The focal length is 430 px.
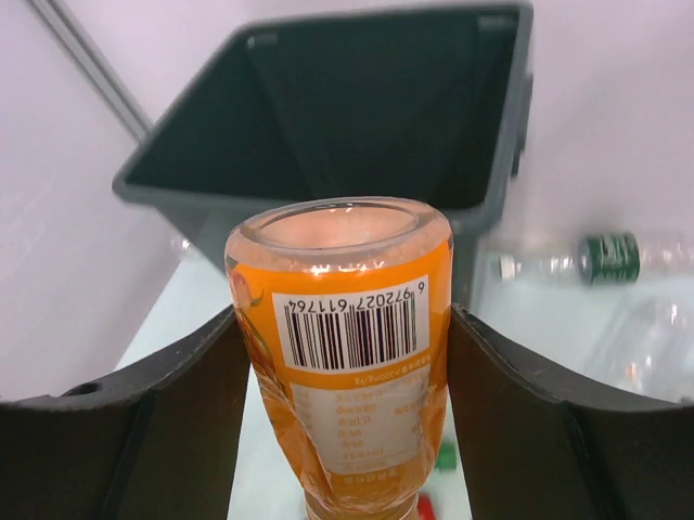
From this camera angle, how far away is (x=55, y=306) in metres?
0.62

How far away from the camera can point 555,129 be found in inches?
18.82

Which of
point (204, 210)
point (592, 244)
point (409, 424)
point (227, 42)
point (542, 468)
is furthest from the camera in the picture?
point (592, 244)

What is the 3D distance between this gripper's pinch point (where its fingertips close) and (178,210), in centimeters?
24.4

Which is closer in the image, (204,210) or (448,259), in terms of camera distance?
(448,259)

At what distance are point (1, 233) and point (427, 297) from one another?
25.14 inches

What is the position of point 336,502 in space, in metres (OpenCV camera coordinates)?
(-0.005, 0.076, 0.133)

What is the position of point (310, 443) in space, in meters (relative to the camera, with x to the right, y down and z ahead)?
(-0.012, 0.053, 0.123)

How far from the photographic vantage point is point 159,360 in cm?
9.2

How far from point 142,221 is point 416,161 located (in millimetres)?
491

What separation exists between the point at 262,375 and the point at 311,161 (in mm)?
518

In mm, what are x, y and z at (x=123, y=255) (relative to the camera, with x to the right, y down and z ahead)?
(-386, -13, 711)

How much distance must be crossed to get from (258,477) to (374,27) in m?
0.53

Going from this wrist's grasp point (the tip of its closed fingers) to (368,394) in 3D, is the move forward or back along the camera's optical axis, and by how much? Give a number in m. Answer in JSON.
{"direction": "back", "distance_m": 0.038}

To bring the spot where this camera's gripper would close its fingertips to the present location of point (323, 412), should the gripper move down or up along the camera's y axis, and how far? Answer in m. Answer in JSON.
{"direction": "down", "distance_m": 0.024}

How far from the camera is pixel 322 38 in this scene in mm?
457

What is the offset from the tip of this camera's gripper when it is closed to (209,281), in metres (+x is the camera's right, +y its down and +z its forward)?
(-0.243, 0.015, 0.580)

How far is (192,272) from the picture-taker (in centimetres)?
75.2

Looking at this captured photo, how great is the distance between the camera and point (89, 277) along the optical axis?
0.66 meters

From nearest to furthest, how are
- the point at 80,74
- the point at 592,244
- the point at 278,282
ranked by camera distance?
1. the point at 278,282
2. the point at 592,244
3. the point at 80,74

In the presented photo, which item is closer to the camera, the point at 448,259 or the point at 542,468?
the point at 542,468

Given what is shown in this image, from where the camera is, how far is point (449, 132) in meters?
0.50

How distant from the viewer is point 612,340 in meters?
0.52

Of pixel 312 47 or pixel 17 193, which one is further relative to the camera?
pixel 17 193

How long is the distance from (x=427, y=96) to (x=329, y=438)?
0.43 metres

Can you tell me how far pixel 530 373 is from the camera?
8.4 centimetres

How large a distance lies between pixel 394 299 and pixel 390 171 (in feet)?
1.65
